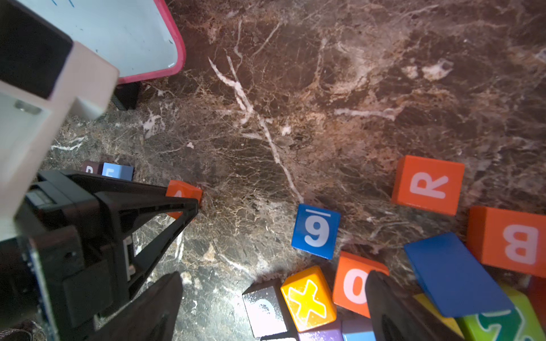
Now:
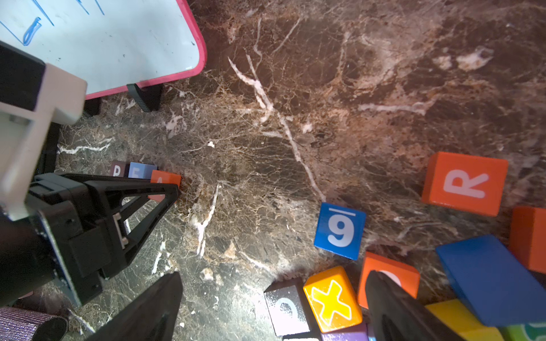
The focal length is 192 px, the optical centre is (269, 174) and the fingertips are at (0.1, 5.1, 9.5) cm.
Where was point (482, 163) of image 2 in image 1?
[443, 166]
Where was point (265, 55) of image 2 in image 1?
[245, 57]
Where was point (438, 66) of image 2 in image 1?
[406, 75]
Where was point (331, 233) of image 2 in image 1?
[308, 233]
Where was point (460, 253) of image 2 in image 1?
[425, 250]
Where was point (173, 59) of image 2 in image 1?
[151, 57]
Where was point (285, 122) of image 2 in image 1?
[265, 124]
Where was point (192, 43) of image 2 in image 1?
[169, 42]
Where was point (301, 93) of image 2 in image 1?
[280, 96]
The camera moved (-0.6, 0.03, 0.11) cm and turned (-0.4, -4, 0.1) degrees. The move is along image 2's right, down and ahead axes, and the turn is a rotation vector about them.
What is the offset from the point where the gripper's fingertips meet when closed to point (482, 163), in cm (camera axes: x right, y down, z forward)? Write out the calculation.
Same point in image 1: (443, 166)
Lens distortion: small
With the camera's turn undone = (443, 166) rotated by (0.4, 4, -0.1) degrees = (469, 164)
Shift in x = 469 − 482 = -13 px
Pixels from centre = 469 − 269 = 200 px
Depth = (focal length × move right − pixels from centre × move ahead) / shift = (192 × (-0.6) − 200 × 0.11) / (-13) = (-115.2 − 22) / (-13) = -137.2 / (-13) = 10.6 cm
Right of the camera = (x − centre x) × depth / focal length = (482 − 269) × 10.6 / 192 = 11.8 cm
Down from the camera = (y − centre y) × depth / focal length = (163 − 174) × 10.6 / 192 = -0.6 cm
From the fingertips = (right, down, depth) − fingertips = (11.8, -0.6, 10.6) − (0.1, 5.1, 9.5) = (11.7, -5.7, 1.1) cm
Between the fingers? no
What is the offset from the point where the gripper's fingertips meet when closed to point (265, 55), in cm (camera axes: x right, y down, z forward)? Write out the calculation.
Same point in image 1: (245, 57)
Lens distortion: small
With the camera's turn undone = (245, 57) rotated by (0.4, 4, -0.1) degrees = (258, 56)
Shift in x = 258 − 265 = -7 px, too small to triangulate
Depth by eye ≈ 18.3 cm
Right of the camera ≈ -0.5 cm
Down from the camera ≈ -10.6 cm
From the fingertips = (right, down, depth) − fingertips = (-0.5, -10.6, 18.3) − (0.1, 5.1, 9.5) = (-0.6, -15.7, 8.8) cm
Between the fingers? no
